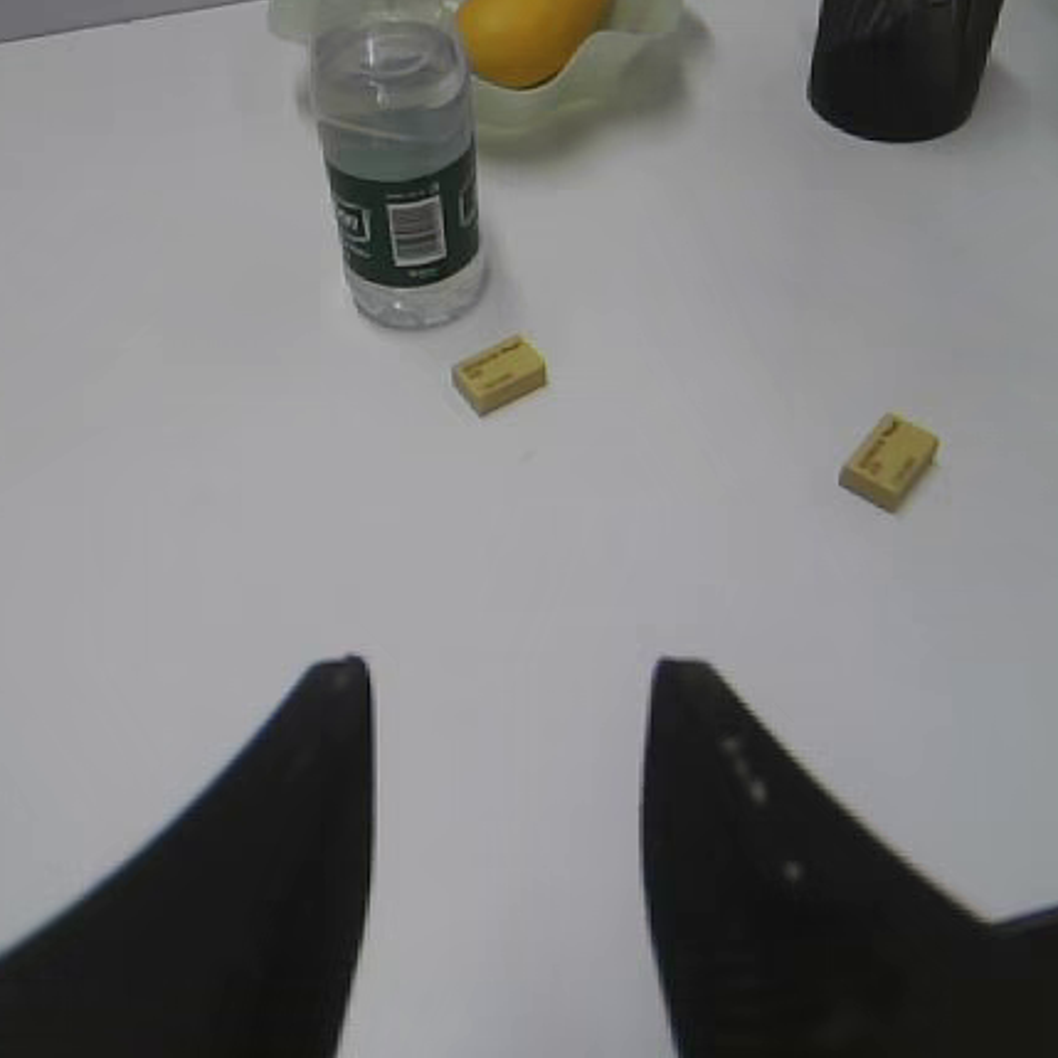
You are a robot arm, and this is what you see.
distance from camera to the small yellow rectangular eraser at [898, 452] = 17 inches
